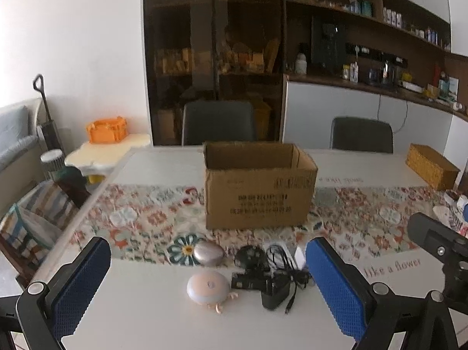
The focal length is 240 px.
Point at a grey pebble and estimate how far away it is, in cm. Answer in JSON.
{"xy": [208, 253], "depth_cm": 42.4}
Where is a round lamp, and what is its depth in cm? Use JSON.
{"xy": [207, 289], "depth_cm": 34.5}
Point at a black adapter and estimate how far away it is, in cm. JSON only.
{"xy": [274, 289], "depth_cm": 32.2}
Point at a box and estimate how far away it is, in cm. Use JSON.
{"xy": [259, 185], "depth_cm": 45.3}
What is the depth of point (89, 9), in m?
1.42
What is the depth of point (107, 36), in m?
1.53
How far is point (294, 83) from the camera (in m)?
1.20
